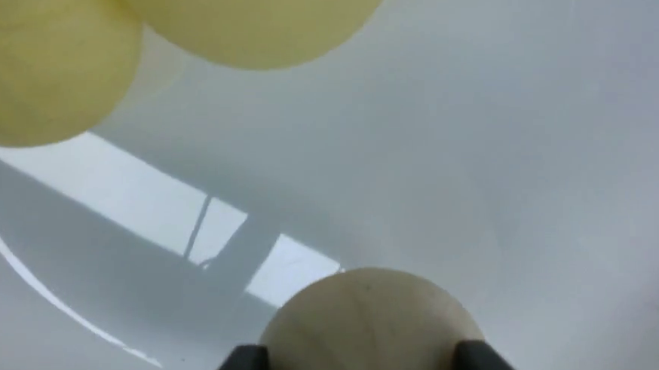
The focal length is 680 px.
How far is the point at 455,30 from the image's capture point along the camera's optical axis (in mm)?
146

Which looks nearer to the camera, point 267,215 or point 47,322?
point 267,215

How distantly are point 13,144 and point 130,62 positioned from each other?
2.8 centimetres

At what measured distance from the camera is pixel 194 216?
0.576 ft

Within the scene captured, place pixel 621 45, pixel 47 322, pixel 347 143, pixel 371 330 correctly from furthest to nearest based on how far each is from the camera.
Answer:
pixel 47 322, pixel 347 143, pixel 621 45, pixel 371 330

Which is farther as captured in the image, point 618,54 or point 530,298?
point 530,298

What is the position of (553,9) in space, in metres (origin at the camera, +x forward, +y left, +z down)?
(0.140, -0.045, -0.035)

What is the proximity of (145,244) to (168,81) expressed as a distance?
0.045 meters

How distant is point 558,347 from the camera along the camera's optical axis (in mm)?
164

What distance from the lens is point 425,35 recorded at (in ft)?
0.485

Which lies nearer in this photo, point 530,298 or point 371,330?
point 371,330

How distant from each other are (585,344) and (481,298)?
2.6 centimetres

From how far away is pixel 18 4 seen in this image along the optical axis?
0.124 metres

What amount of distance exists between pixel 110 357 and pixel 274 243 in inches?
2.57

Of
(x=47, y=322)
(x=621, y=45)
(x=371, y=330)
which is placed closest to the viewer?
(x=371, y=330)

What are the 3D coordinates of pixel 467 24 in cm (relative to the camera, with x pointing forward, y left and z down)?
(14.5, -2.9, -3.4)

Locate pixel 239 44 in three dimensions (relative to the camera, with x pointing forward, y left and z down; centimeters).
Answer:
(12.4, 1.6, -2.5)

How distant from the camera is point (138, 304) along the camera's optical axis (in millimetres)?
189

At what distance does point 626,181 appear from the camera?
0.148m

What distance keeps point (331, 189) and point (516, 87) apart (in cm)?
4.8

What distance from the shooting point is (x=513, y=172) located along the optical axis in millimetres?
153

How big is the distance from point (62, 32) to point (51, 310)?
0.319 feet

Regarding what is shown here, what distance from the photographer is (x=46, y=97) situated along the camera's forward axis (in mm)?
133
